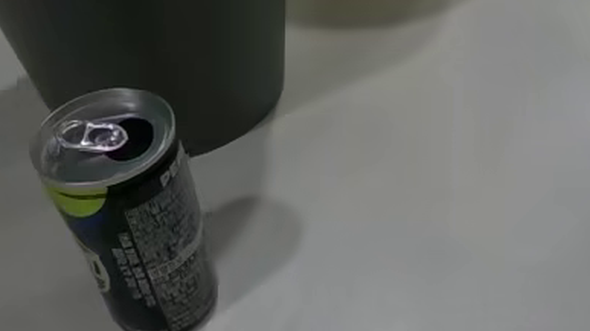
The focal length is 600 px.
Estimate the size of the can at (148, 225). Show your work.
Real size ≈ 11.1 cm
Edges: (82, 97), (199, 323)
Apparent size = √((199 - 82)² + (323 - 97)²) = 254 px
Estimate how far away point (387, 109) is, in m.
0.372
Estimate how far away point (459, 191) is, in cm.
32.0
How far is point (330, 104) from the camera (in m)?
0.379
